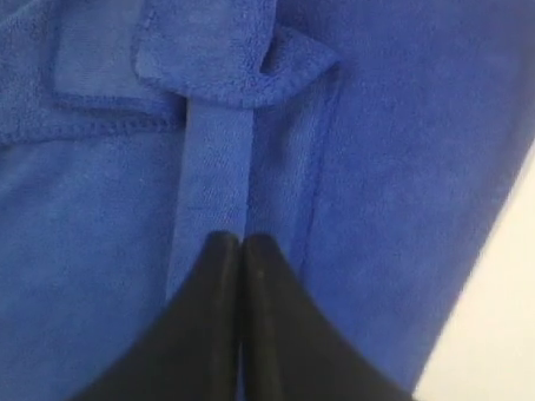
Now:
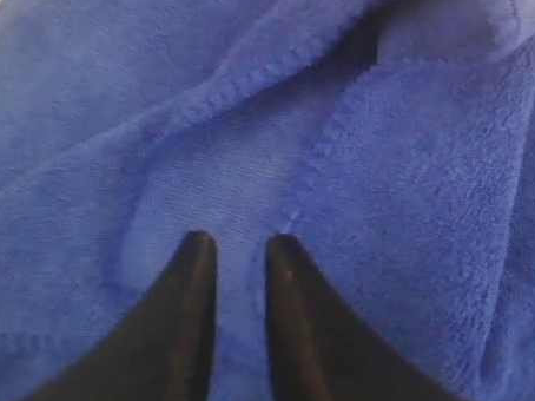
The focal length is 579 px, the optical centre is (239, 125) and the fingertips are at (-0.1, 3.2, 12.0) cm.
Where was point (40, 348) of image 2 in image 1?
[13, 140]
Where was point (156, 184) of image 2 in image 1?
[69, 26]
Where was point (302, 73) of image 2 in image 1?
out of view
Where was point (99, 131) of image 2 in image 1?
[26, 2]
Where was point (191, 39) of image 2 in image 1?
out of view
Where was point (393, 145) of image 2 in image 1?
out of view
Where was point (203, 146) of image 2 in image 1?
out of view
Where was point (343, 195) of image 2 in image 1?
out of view
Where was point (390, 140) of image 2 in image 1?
out of view
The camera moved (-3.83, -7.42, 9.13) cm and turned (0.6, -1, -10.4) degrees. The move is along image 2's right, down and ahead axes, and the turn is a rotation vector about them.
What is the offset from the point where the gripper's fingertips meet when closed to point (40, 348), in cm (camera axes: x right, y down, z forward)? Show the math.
Same point in image 1: (13, 140)
Lens distortion: small
Without the rotation = (13, 140) rotated by (-0.6, 1, 10.4) degrees = (25, 106)
Parallax in y = 106 - 348 = -242 px
Pixels from centre = 106 - 125 = -19 px
Depth = (focal length · move down - pixels from centre · move ahead) / parallax = (579 · (-7.42) - (-19) · 9.13) / (-242) = (-4296.18 - (-173.47)) / (-242) = -4122.71 / (-242) = 17.0 cm
Right of the camera = (x - centre x) · depth / focal length = (40 - 239) · 17.0 / 579 = -5.8 cm
Down from the camera = (y - centre y) · depth / focal length = (348 - 125) · 17.0 / 579 = 6.5 cm
From the fingertips = (right, down, depth) - fingertips = (-5.8, 6.5, 17.0) - (-0.1, 3.2, 12.0) = (-5.7, 3.3, 5.0) cm
Would the fingertips close on that exact spot? no
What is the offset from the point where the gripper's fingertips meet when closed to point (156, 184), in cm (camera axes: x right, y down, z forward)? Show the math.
Same point in image 1: (69, 26)
Lens distortion: small
Without the rotation = (69, 26) rotated by (-0.6, 1, 10.4) degrees = (100, 5)
Parallax in y = 5 - 184 = -179 px
Pixels from centre = 5 - 125 = -120 px
Depth = (focal length · move down - pixels from centre · move ahead) / parallax = (579 · (-7.42) - (-120) · 9.13) / (-179) = (-4296.18 - (-1095.6)) / (-179) = -3200.58 / (-179) = 17.9 cm
Right of the camera = (x - centre x) · depth / focal length = (156 - 239) · 17.9 / 579 = -2.6 cm
Down from the camera = (y - centre y) · depth / focal length = (184 - 125) · 17.9 / 579 = 1.8 cm
From the fingertips = (right, down, depth) - fingertips = (-2.6, 1.8, 17.9) - (-0.1, 3.2, 12.0) = (-2.5, -1.4, 5.9) cm
Would the fingertips close on that exact spot? no
